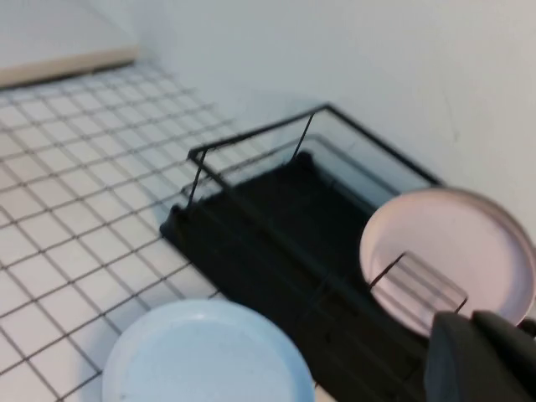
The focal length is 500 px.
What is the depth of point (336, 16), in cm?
66.9
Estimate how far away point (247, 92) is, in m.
0.809
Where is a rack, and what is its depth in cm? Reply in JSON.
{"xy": [261, 250], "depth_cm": 58.1}
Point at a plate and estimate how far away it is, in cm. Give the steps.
Pixel: (193, 351)
Opposite edges: (112, 350), (297, 350)
Apparent span = 297 - 112 = 185 px
Physical span ≈ 16.9 cm
Distance from the camera = focal length * physical span / apparent span = 500 * 16.9 / 185 = 45.7 cm
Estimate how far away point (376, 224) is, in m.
0.585
